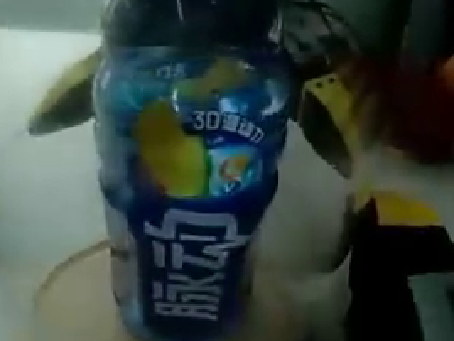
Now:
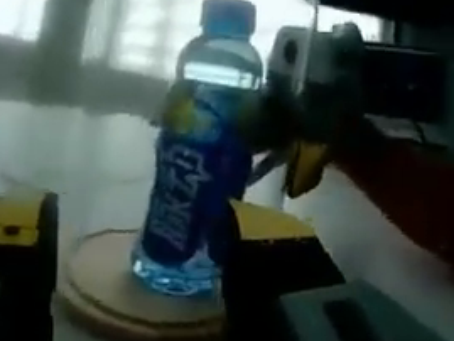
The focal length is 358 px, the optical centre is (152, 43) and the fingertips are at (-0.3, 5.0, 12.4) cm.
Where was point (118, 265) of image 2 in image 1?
[103, 327]
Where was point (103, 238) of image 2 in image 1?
[64, 281]
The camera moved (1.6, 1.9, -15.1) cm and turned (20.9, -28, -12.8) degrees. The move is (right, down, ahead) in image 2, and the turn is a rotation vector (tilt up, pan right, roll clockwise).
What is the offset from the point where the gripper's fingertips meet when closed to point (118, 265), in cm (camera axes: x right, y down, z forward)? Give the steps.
Match in image 1: (103, 327)
Lens distortion: too large to triangulate
Estimated depth ~ 23.5 cm
Right of the camera ~ -2.5 cm
Down from the camera ~ 17.0 cm
From the fingertips = (right, down, depth) - fingertips = (-2.5, 17.0, 23.5) - (-0.3, 5.0, 12.4) = (-2.2, 12.0, 11.1) cm
Would the fingertips close on that exact spot? no
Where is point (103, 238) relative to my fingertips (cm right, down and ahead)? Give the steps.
Match in image 1: (64, 281)
Lens distortion: significant, but it mostly cancels in the depth
Corrected for the turn = (64, 281) rotated by (-20.9, 28, 12.8) degrees = (156, 505)
Disparity in y = 505 - 238 = 267 px
Pixels from centre = 505 - 43 = 462 px
Depth = (focal length * move down - pixels from centre * move ahead) / disparity = (358 * 1.9 - 462 * (-15.1)) / 267 = (680.2 - (-6976.2)) / 267 = 7656.4 / 267 = 28.7 cm
Right of the camera ~ -4.4 cm
Down from the camera ~ 17.7 cm
From the fingertips = (right, down, depth) - fingertips = (-4.4, 17.7, 28.7) - (-0.3, 5.0, 12.4) = (-4.1, 12.7, 16.3) cm
Would the fingertips close on that exact spot? no
